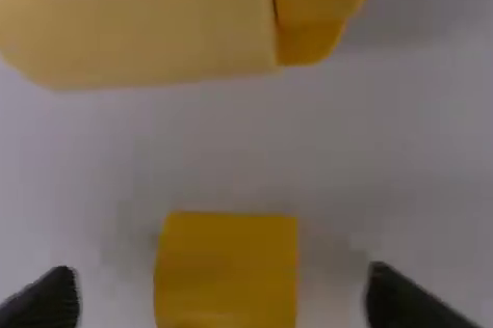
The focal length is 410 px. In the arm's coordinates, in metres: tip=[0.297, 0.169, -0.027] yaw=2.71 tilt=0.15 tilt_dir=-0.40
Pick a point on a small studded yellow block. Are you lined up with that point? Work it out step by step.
Small studded yellow block: pixel (227, 265)
Where the gripper would land: (220, 287)
Offset right in the image ~ 0.003 m
Offset up in the image ~ 0.013 m
Image right, in the arm's axes = (cos(yaw), sin(yaw)) = (cos(2.71), sin(2.71)) = (-0.908, 0.418)
Image up, in the arm's axes = (-sin(yaw), cos(yaw)) = (-0.418, -0.908)
Move = offset right * image right + offset up * image up = 0.003 * (-0.908, 0.418) + 0.013 * (-0.418, -0.908) = (-0.008, -0.011) m
New position = tip + move = (0.297, 0.169) + (-0.008, -0.011) = (0.289, 0.158) m
Distance to move = sqrt((-0.008)**2 + (-0.011)**2) = 0.014 m
Lined up (within 0.02 m)? 0.014 < 0.02, so yes
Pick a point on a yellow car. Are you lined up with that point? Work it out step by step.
Yellow car: pixel (134, 20)
Where the gripper would land: (220, 287)
Offset right in the image ~ -0.005 m
Offset up in the image ~ 0.066 m
Image right, in the arm's axes = (cos(yaw), sin(yaw)) = (cos(2.71), sin(2.71)) = (-0.908, 0.418)
Image up, in the arm's axes = (-sin(yaw), cos(yaw)) = (-0.418, -0.908)
Move = offset right * image right + offset up * image up = -0.005 * (-0.908, 0.418) + 0.066 * (-0.418, -0.908) = (-0.023, -0.062) m
New position = tip + move = (0.297, 0.169) + (-0.023, -0.062) = (0.274, 0.107) m
Distance to move = sqrt((-0.023)**2 + (-0.062)**2) = 0.066 m
Lined up (within 0.02 m)? 0.066 >= 0.02, so no
